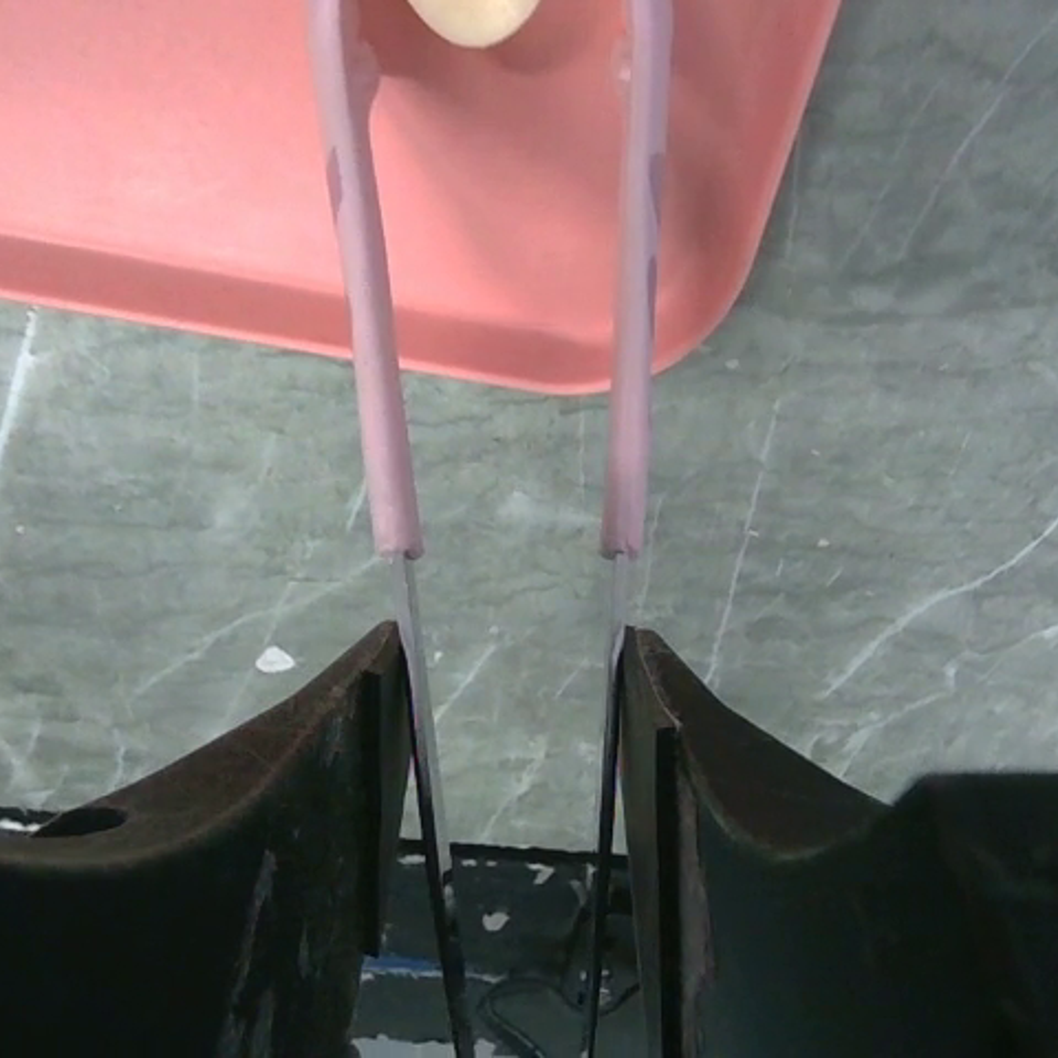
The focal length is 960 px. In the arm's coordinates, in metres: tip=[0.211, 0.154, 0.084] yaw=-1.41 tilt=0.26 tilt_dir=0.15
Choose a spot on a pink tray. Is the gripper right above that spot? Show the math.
Pink tray: at (54, 153)
Where the gripper would land: (530, 409)
Offset right in the picture: about -0.087 m
Offset up in the picture: about 0.058 m
Picture right, in the arm's axes = (cos(yaw), sin(yaw)) = (cos(-1.41), sin(-1.41)) = (0.160, -0.987)
Picture up, in the arm's axes = (-sin(yaw), cos(yaw)) = (0.987, 0.160)
Move = offset right * picture right + offset up * picture up = -0.087 * (0.160, -0.987) + 0.058 * (0.987, 0.160) = (0.043, 0.095) m
New position = tip + move = (0.211, 0.154) + (0.043, 0.095) = (0.254, 0.249) m
Length of the move = sqrt(0.043^2 + 0.095^2) = 0.104 m
Lined up (within 0.02 m)? 0.104 >= 0.02, so no
